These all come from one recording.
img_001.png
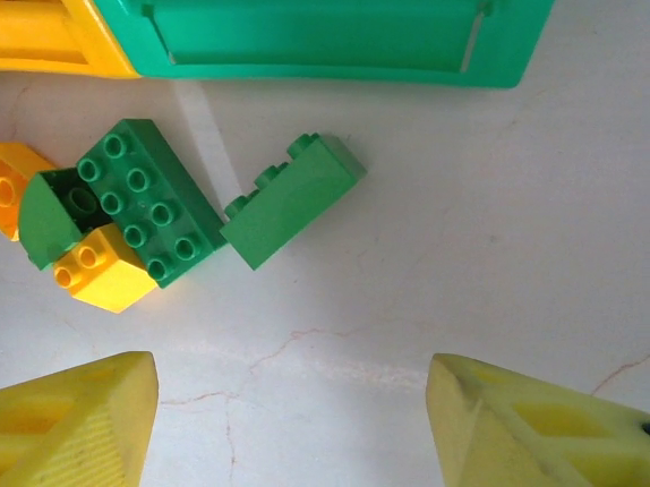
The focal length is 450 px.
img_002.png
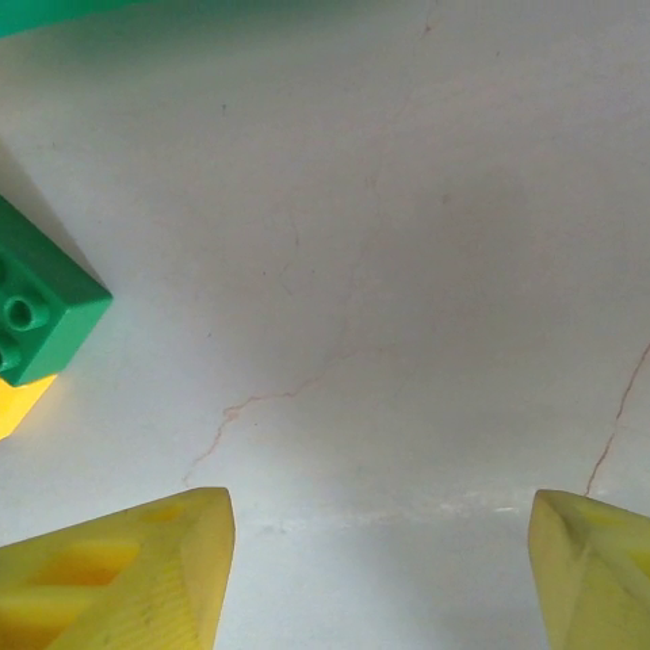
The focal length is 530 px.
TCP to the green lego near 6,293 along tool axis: 0.059m.
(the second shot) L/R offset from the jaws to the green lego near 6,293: 0.100m to the left.
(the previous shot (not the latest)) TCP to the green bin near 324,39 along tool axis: 0.067m.
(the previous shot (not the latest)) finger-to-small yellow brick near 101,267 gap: 0.112m.
